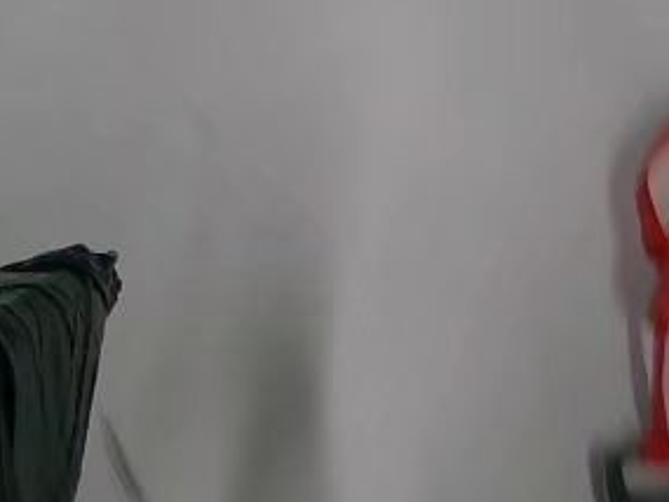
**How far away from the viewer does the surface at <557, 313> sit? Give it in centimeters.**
Maybe 19.0 cm.

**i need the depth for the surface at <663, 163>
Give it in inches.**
Its depth is about 8.5 in.

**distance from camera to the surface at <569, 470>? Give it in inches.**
The surface at <569, 470> sits about 6.8 in away.

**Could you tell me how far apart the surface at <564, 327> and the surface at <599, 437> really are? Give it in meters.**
Somewhere around 0.023 m.

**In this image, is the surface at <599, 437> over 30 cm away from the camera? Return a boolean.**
false

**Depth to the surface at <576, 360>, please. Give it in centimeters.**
Around 18.5 cm.

